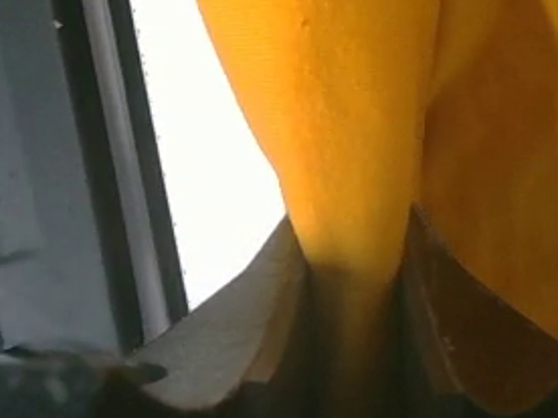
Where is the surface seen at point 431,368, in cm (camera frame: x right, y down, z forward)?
(1.5, 1.5, 7.7)

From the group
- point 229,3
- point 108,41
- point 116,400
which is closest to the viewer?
point 116,400

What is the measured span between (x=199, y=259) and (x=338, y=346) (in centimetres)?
12.1

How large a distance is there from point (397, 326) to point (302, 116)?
0.110 feet

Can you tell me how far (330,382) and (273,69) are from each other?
0.044 meters

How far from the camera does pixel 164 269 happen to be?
0.811 ft

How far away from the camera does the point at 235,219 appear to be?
21.2cm

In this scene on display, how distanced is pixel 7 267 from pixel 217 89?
0.499 ft

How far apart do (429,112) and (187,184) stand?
98mm

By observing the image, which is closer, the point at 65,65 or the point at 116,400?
the point at 116,400

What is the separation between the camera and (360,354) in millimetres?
113

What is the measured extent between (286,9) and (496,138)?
0.052m

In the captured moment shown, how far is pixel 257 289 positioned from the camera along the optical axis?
4.08 inches

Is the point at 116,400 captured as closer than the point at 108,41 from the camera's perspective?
Yes

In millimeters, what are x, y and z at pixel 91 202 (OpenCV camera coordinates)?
(-60, -2, 263)

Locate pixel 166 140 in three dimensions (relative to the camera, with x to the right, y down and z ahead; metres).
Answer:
(-0.031, -0.019, 0.224)

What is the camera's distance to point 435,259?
11.3cm

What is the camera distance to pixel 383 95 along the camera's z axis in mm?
110

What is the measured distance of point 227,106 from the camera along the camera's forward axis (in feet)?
0.659

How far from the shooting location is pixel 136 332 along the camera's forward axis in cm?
27.1

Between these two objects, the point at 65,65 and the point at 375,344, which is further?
the point at 65,65

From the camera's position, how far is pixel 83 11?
0.803 feet

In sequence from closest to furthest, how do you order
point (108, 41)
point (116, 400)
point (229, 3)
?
point (116, 400)
point (229, 3)
point (108, 41)
